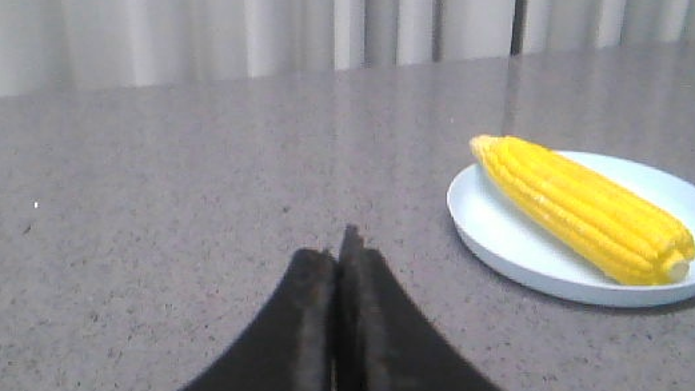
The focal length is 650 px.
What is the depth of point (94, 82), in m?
0.776
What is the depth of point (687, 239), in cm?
37.3
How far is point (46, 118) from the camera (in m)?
0.673
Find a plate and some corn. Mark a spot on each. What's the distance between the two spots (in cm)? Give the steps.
Plate: at (500, 235), depth ≈ 44.0 cm
Corn: at (607, 223), depth ≈ 38.6 cm
Offset in the image plane ≈ 5.1 cm
Depth offset = 44.0 - 38.6 = 5.4 cm
Total distance = sqrt(offset in the image plane^2 + depth offset^2) = sqrt(5.1^2 + 5.4^2) = 7.4 cm
